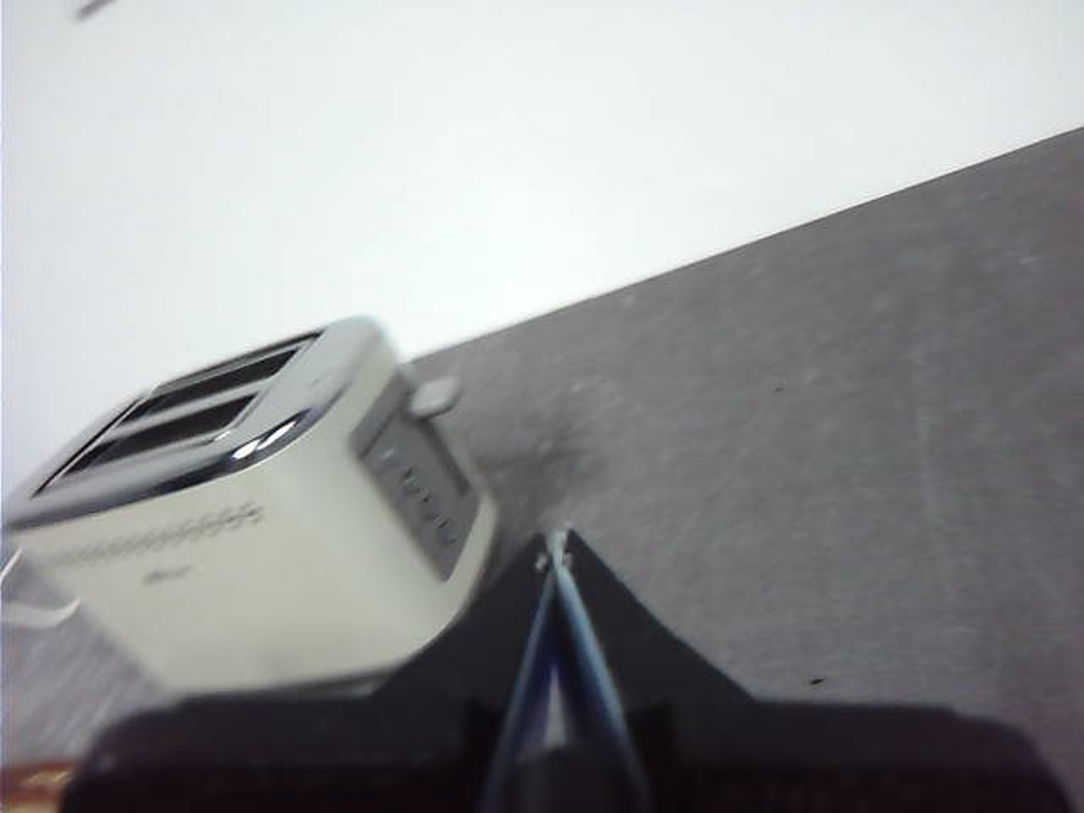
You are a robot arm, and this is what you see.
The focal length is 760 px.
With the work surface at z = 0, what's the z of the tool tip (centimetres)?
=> I'd estimate 22.2 centimeters.
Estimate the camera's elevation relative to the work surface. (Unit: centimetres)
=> It's 30.2 centimeters up.
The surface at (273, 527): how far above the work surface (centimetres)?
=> It's 13.4 centimeters up.
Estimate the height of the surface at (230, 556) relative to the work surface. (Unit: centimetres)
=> It's 12.3 centimeters up.
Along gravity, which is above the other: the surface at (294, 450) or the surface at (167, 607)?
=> It's the surface at (294, 450).
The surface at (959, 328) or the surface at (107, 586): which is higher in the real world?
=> It's the surface at (107, 586).
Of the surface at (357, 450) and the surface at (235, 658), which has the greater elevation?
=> It's the surface at (357, 450).
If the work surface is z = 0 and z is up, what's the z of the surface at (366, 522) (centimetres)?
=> Its height is 10.9 centimeters.
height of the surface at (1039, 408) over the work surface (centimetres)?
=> It's 0.0 centimeters up.
